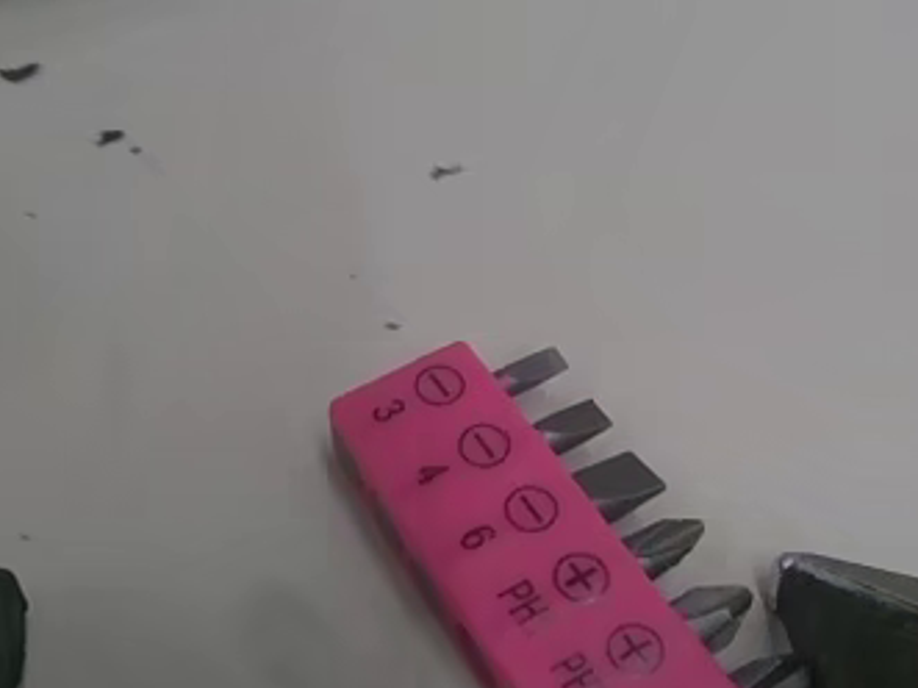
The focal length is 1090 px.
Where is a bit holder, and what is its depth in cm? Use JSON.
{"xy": [550, 603], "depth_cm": 9.3}
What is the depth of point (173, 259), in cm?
12.5
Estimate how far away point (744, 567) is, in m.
0.103
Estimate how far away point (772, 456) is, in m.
0.107
